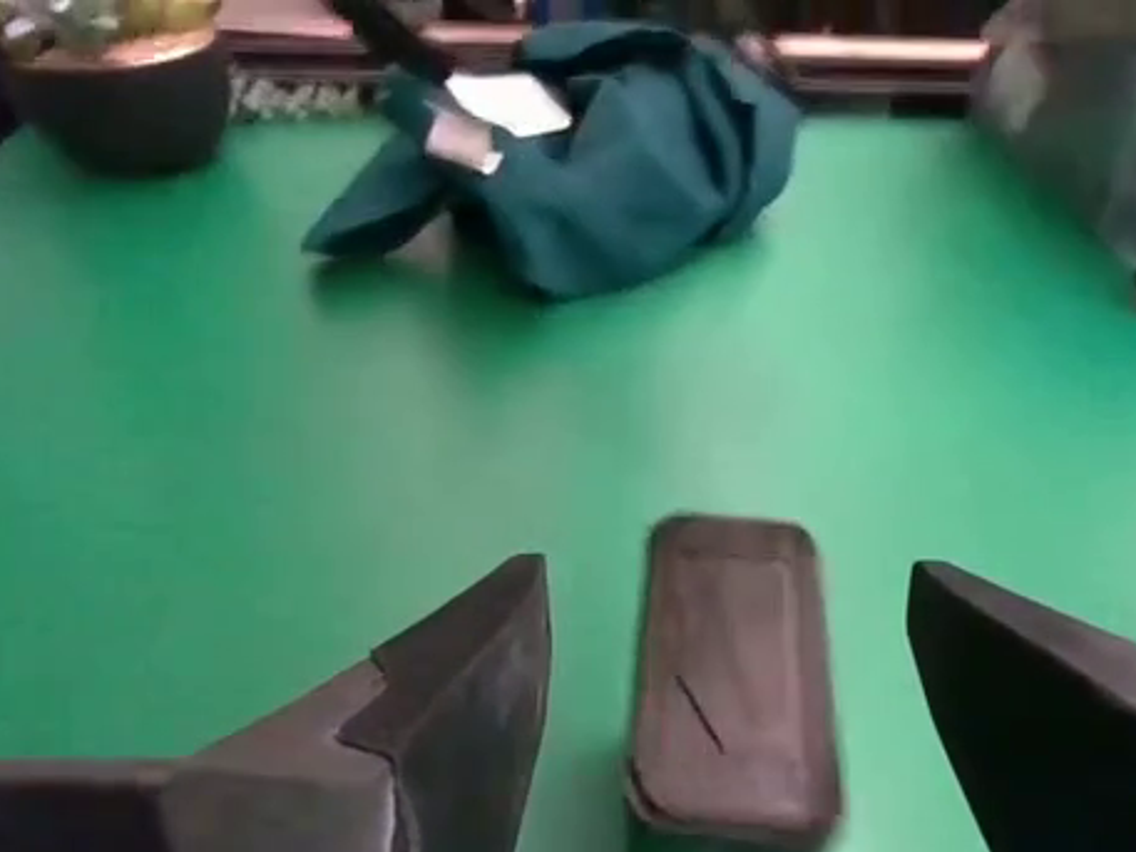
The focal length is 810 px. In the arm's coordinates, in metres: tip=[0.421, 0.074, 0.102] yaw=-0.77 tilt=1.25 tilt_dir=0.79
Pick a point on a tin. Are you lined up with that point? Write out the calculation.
Tin: at (724, 671)
Going straight down, the gripper lands at: (726, 684)
Gap right in the image ~ -0.001 m
Gap up in the image ~ 0.002 m
Image right, in the arm's axes = (cos(yaw), sin(yaw)) = (cos(-0.77), sin(-0.77)) = (0.718, -0.696)
Image up, in the arm's axes = (-sin(yaw), cos(yaw)) = (0.696, 0.718)
Move = gap right * image right + gap up * image up = -0.001 * (0.718, -0.696) + 0.002 * (0.696, 0.718) = (0.001, 0.002) m
Goal = tip + move = (0.421, 0.074) + (0.001, 0.002) = (0.422, 0.076) m
Length of the move = sqrt(0.001**2 + 0.002**2) = 0.002 m
Lined up (within 0.02 m)? 0.002 < 0.02, so yes
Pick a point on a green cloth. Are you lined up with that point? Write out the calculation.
Green cloth: at (577, 125)
Going straight down, the gripper lands at: (726, 684)
Gap right in the image ~ -0.051 m
Gap up in the image ~ 0.314 m
Image right, in the arm's axes = (cos(yaw), sin(yaw)) = (cos(-0.77), sin(-0.77)) = (0.718, -0.696)
Image up, in the arm's axes = (-sin(yaw), cos(yaw)) = (0.696, 0.718)
Move = gap right * image right + gap up * image up = -0.051 * (0.718, -0.696) + 0.314 * (0.696, 0.718) = (0.182, 0.261) m
Goal = tip + move = (0.421, 0.074) + (0.182, 0.261) = (0.603, 0.335) m
Length of the move = sqrt(0.182**2 + 0.261**2) = 0.318 m
Lined up (within 0.02 m)? 0.318 >= 0.02, so no
